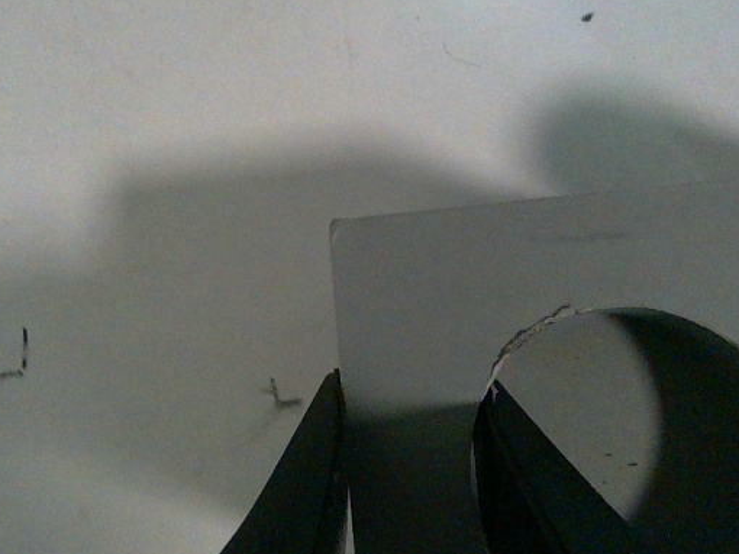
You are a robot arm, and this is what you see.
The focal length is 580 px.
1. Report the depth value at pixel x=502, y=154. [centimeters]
18.4 centimeters
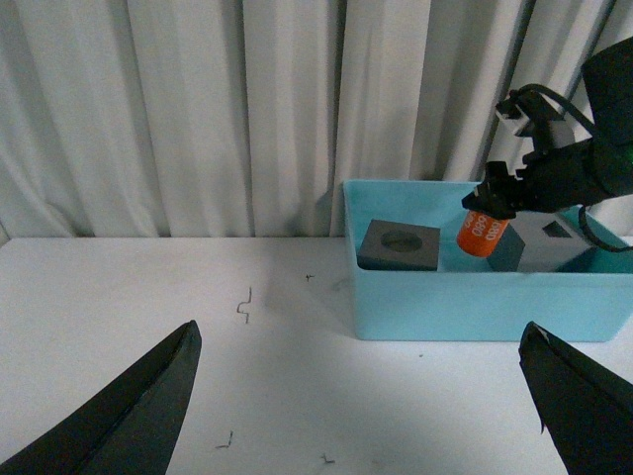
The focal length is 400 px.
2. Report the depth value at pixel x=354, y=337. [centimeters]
45.9 centimeters
